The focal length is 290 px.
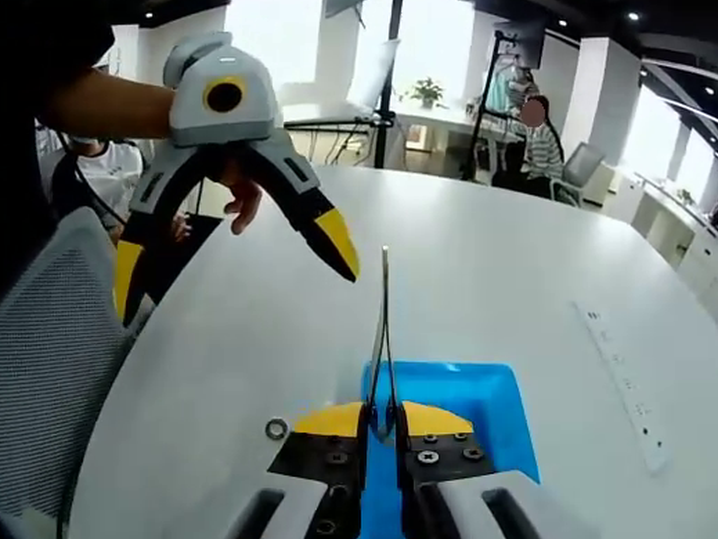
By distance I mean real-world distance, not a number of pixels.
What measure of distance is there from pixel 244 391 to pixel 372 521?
0.506ft

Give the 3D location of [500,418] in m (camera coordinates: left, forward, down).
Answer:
(-0.113, 0.197, 0.123)

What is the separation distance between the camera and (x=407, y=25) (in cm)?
279.9

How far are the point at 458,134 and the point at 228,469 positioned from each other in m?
2.88

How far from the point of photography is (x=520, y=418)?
172 mm

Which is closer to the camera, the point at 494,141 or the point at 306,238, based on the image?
the point at 306,238

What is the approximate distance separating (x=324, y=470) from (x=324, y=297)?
0.908 ft

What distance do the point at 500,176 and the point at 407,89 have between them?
1503mm

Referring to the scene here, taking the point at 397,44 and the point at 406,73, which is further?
the point at 406,73

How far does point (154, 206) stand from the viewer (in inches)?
5.85

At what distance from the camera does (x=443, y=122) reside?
194.5 centimetres

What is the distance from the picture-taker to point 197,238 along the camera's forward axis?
801 mm

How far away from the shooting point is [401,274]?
384 millimetres

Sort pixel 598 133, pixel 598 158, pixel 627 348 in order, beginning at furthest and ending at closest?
pixel 598 133
pixel 598 158
pixel 627 348

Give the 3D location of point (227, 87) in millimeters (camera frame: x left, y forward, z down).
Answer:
(85, 144, -113)

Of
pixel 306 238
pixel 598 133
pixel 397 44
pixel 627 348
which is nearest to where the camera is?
pixel 306 238

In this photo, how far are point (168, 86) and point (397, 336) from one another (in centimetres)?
30.8

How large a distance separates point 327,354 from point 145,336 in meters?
0.21

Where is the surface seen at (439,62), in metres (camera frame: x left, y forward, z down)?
(-0.984, 3.037, -2.733)

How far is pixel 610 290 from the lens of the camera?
0.38 meters

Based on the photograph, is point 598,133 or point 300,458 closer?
point 300,458

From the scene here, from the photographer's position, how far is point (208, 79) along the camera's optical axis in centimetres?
13.2

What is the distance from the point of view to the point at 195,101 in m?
0.14
